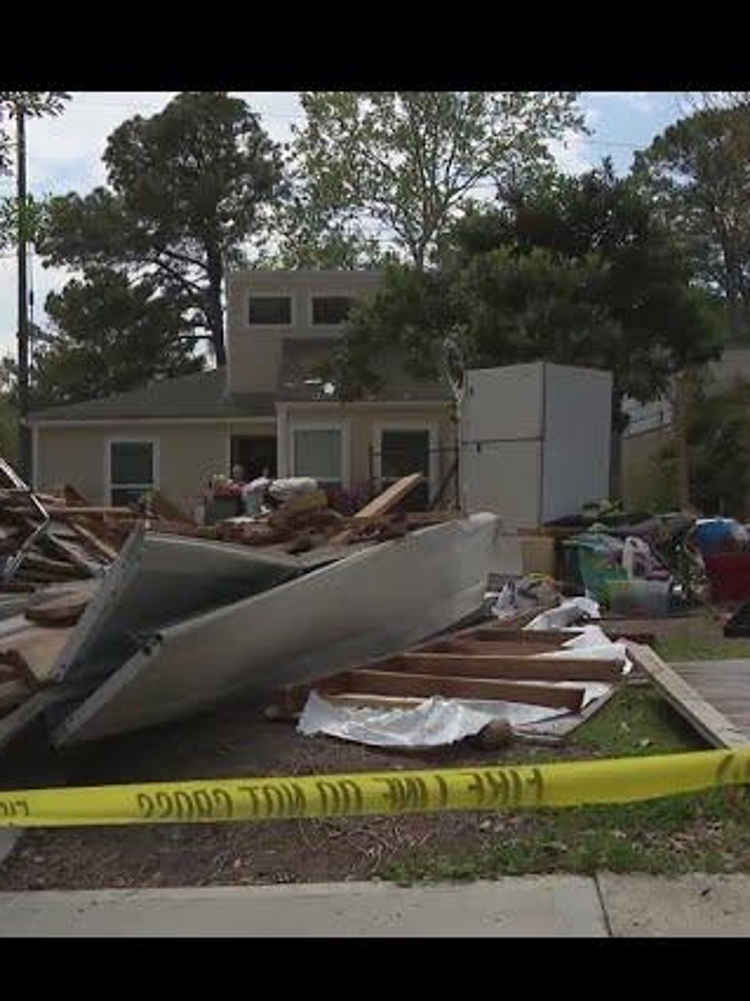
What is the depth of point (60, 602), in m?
6.45
